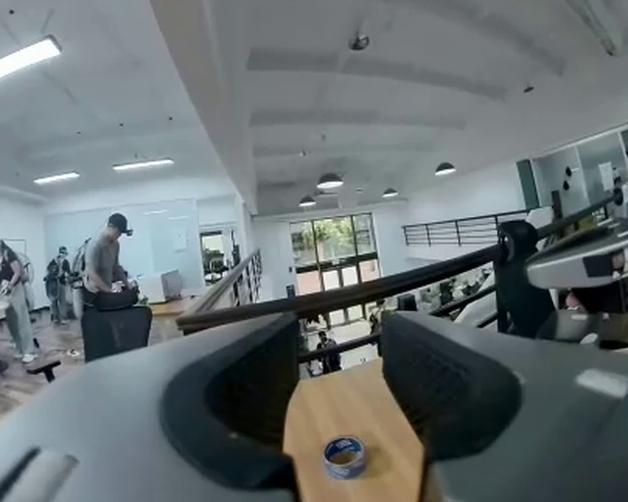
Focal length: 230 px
Prompt: depth of the spot at column 251, row 2
Reply in plain English.
Response: 5.5 feet.

Prompt: Checking: how far is the spot at column 364, row 97 from my camera right now? Reply in plain English.
Response: Looks like 13.0 feet.

Prompt: i need the depth for the spot at column 177, row 278
Reply in plain English.
Response: That's 8.3 feet.

